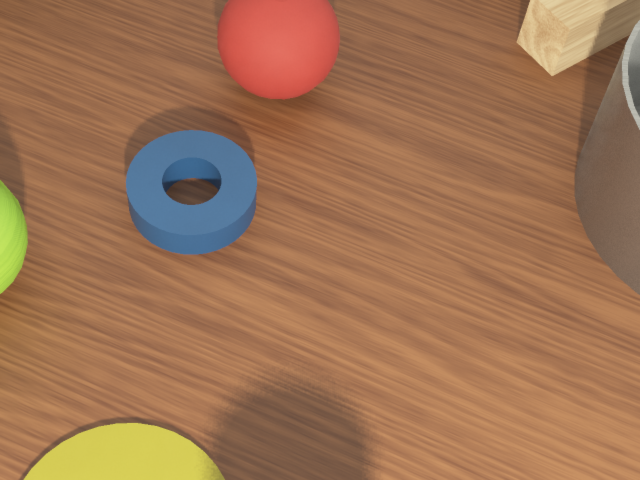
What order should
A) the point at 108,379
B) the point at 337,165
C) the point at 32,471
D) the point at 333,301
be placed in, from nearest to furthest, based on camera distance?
the point at 32,471 → the point at 108,379 → the point at 333,301 → the point at 337,165

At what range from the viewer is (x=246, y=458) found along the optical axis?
492 millimetres

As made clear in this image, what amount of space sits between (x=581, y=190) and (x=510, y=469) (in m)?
0.171

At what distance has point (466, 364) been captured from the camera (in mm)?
528

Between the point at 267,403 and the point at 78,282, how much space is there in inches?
4.72

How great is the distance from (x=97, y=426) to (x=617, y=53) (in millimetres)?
399

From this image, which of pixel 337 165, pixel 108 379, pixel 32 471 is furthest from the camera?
pixel 337 165

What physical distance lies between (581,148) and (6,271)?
0.336 metres

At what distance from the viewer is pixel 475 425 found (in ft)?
1.672

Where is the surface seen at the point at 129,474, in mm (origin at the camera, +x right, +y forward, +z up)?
(-89, 479, -109)

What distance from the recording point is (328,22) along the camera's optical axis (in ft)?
1.900

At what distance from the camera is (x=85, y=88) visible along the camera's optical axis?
0.610 m

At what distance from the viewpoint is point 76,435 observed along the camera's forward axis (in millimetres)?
487

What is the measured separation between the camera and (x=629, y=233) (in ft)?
1.764

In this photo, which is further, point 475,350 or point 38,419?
point 475,350

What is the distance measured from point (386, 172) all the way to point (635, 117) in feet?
0.486

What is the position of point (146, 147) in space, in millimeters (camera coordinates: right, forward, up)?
(-95, 565, 51)

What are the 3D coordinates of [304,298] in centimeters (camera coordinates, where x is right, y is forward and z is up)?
(-0.8, 54.2, -3.1)

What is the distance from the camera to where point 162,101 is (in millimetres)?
609

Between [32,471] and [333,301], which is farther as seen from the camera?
[333,301]

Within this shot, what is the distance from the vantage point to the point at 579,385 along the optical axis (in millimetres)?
526

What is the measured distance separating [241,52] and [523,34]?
0.190 m
